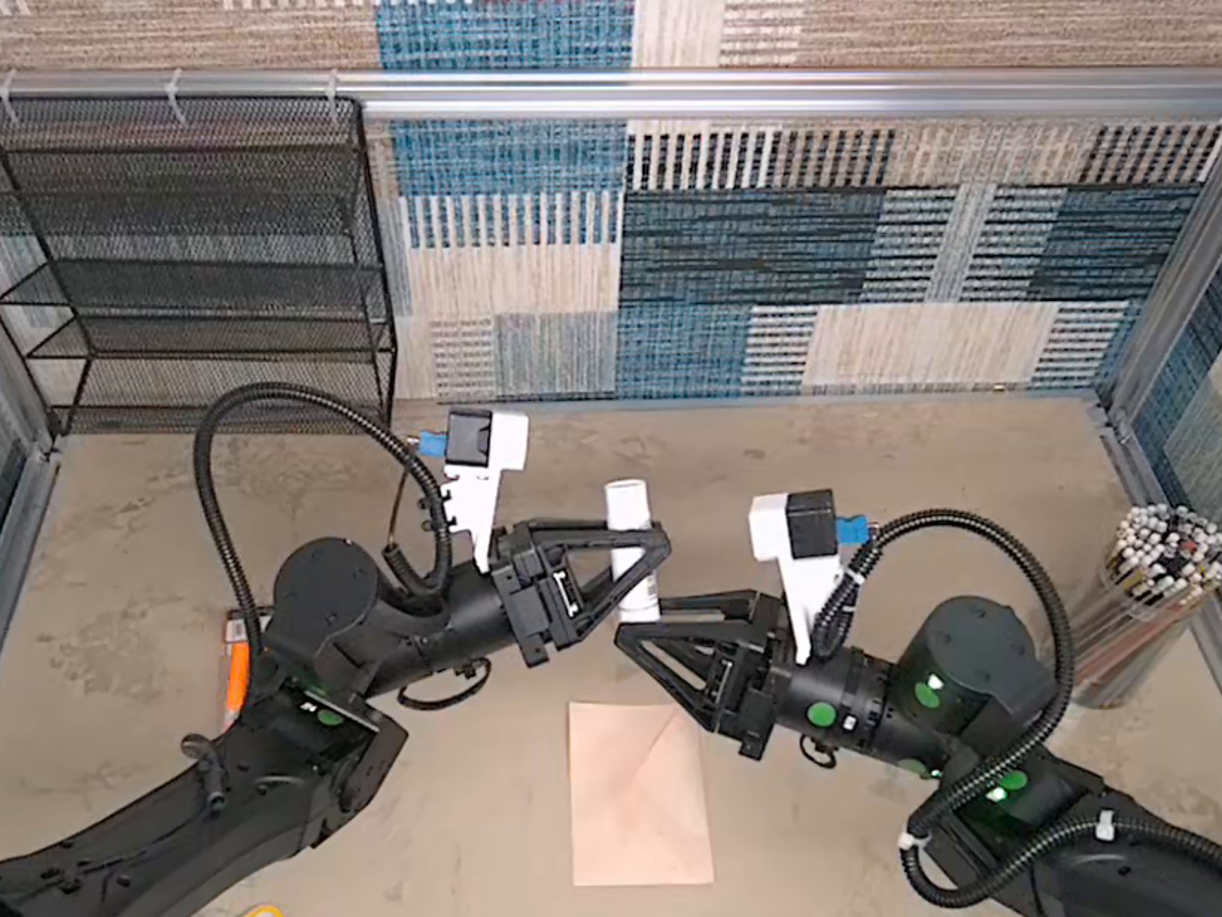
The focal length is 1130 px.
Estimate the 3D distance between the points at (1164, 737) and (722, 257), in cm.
59.3
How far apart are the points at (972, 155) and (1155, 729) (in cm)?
53.8
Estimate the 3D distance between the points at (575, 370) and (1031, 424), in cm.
49.7
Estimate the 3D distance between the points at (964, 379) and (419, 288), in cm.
60.8
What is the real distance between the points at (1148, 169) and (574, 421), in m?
0.597
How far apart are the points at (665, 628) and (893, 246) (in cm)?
63.9
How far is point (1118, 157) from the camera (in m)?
1.042
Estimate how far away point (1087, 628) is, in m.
0.949
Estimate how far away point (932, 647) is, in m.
0.576
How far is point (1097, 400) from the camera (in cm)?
125.2
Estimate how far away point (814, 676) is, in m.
0.640
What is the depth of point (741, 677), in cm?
63.8
